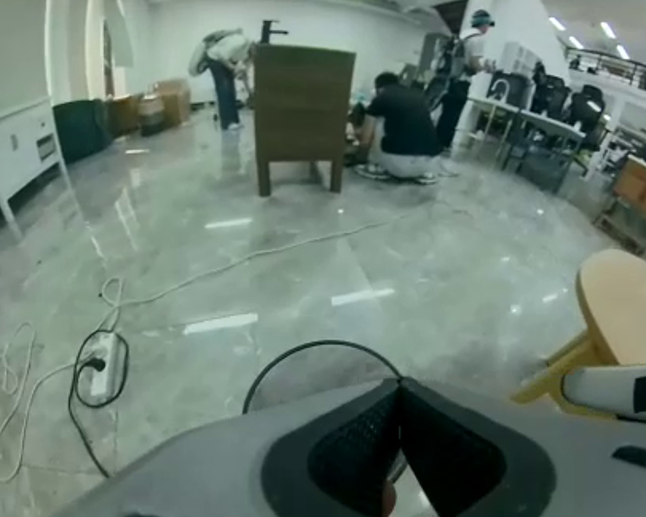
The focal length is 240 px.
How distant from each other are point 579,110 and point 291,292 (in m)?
3.774

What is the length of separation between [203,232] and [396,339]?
0.914 m

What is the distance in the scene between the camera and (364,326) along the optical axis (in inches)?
27.39

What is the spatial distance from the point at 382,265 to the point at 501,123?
11.055 ft

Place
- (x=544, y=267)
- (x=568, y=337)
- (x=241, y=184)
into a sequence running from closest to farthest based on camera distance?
(x=568, y=337)
(x=544, y=267)
(x=241, y=184)

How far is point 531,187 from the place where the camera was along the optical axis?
6.311 feet

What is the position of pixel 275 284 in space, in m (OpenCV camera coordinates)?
(-0.161, 0.087, 0.831)

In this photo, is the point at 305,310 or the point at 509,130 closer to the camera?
the point at 305,310

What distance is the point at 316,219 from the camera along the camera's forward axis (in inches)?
45.64

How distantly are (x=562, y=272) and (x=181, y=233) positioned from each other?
1.878 metres

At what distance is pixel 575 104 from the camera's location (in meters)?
1.634

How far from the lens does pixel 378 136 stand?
4.604 ft

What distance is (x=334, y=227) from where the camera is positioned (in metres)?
1.106

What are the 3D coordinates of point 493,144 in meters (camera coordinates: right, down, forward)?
(2.314, -1.674, 2.659)

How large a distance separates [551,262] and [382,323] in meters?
1.063

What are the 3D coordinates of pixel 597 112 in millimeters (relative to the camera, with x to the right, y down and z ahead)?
(3057, -1829, 1395)

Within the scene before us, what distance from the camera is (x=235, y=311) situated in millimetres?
745

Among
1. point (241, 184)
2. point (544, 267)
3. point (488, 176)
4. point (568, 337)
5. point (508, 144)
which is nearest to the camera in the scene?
point (568, 337)

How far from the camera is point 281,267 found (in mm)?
897

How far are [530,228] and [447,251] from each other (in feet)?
2.691

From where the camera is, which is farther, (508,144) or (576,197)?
(508,144)

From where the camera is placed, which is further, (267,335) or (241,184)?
(241,184)

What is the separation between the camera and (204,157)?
189.9cm
